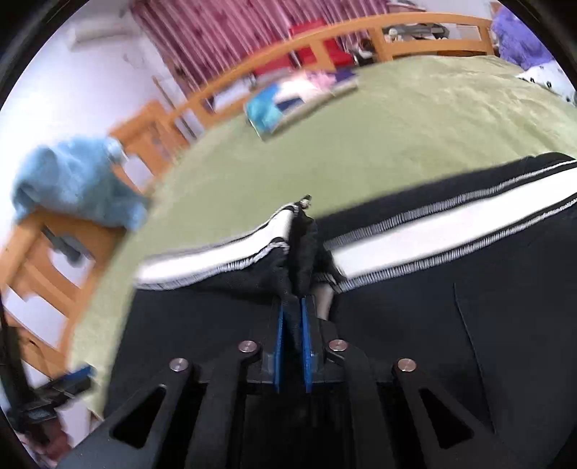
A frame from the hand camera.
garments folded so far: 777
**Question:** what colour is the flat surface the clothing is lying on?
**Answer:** it's a pale green.

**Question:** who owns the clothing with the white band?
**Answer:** can't tell from the photo

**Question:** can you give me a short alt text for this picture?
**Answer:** dark clothing with a white band spread out on a flat surface, with wooden rails and blurry clutter behind it.

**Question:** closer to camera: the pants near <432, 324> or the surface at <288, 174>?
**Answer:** pants near <432, 324>

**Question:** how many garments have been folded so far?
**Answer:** 777 garments have been folded so far.

